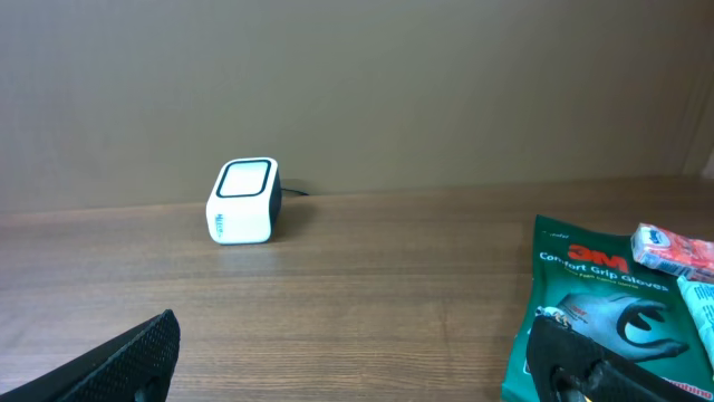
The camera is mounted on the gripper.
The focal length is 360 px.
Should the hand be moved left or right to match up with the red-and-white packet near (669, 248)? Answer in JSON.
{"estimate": "right"}

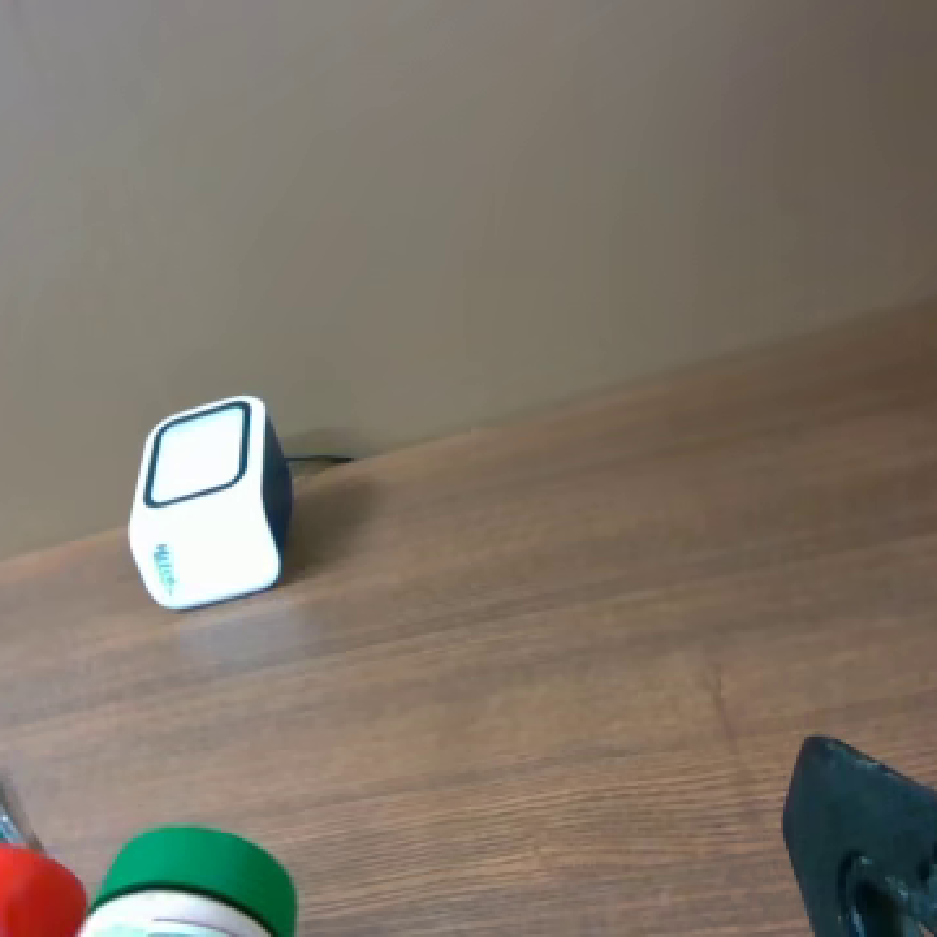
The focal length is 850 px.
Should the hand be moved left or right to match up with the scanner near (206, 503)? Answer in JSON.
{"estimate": "left"}

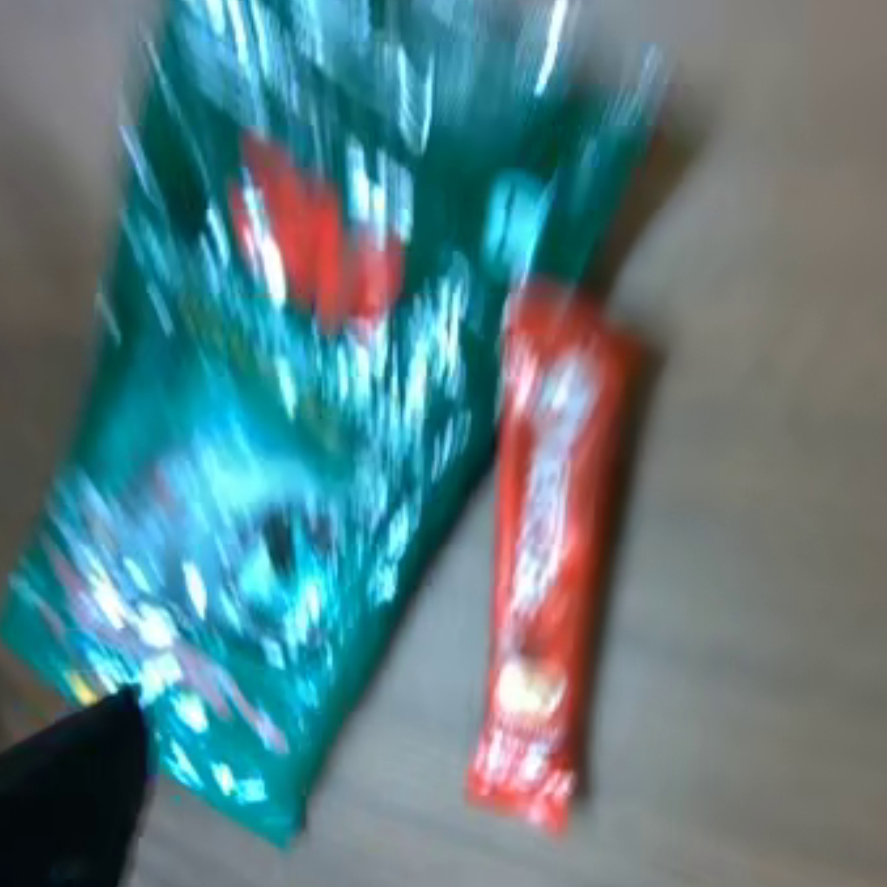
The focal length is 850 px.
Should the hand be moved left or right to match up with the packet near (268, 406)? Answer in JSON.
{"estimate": "left"}

